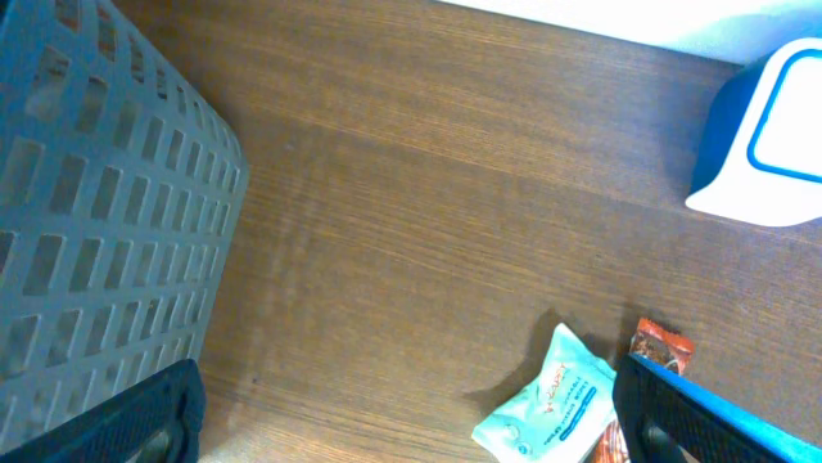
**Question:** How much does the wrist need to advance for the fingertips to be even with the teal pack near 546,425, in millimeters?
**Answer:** 167 mm.

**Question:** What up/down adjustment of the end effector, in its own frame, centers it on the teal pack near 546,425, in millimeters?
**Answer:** It's 219 mm down.

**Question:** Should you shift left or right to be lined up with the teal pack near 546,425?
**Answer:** From what I can see, right.

